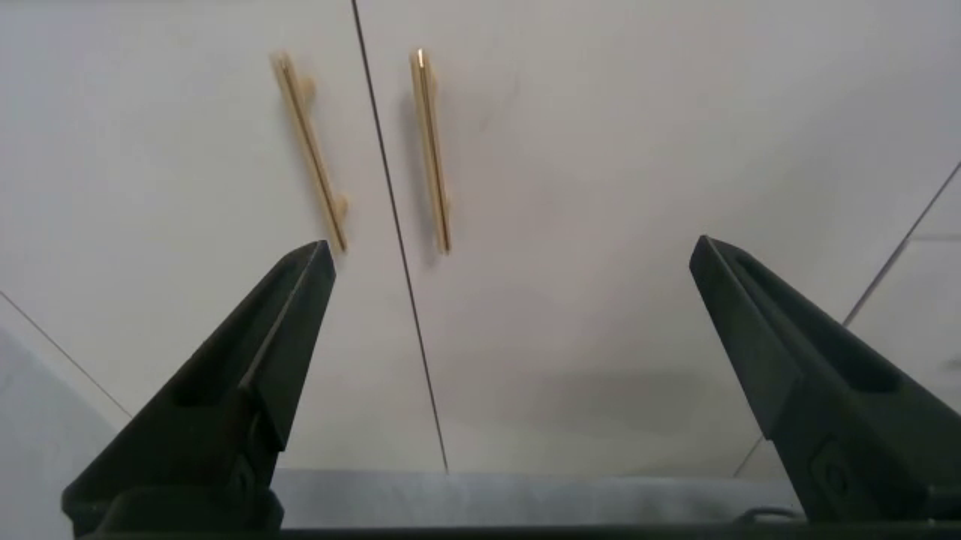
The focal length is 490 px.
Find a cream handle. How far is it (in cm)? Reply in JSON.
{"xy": [295, 87], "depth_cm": 29.2}
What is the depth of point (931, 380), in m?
0.52
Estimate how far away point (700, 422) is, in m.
0.60
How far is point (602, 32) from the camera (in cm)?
26.9
